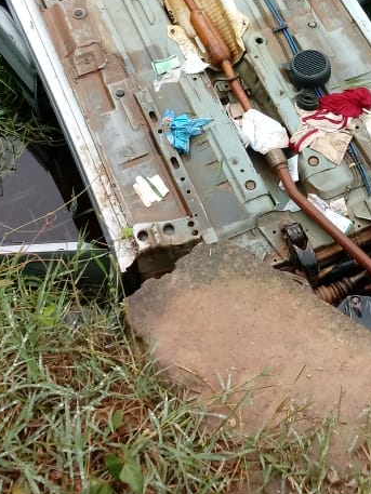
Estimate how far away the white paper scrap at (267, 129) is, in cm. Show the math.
Edges: (239, 120), (287, 148)
Physical size ≈ 19.1 cm
Apparent size = √((287 - 239)² + (148 - 120)²) = 56 px
Focal length ≈ 810 px
Distance = focal length × physical size / apparent size = 810 × 19.1 / 56 = 276.3 cm
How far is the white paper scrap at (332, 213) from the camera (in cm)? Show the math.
Edges: (309, 195), (350, 229)
Physical size ≈ 17.8 cm
Apparent size = √((350 - 309)² + (229 - 195)²) = 53 px
Distance = focal length × physical size / apparent size = 810 × 17.8 / 53 = 272.0 cm
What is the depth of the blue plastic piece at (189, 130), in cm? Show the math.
Edges: (163, 121), (212, 121)
Physical size ≈ 17.2 cm
Apparent size = 212 - 163 = 49 px
Distance = focal length × physical size / apparent size = 810 × 17.2 / 49 = 284.3 cm
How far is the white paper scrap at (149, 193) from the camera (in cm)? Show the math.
Edges: (138, 175), (155, 203)
Physical size ≈ 10.8 cm
Apparent size = √((155 - 138)² + (203 - 175)²) = 33 px
Distance = focal length × physical size / apparent size = 810 × 10.8 / 33 = 265.1 cm
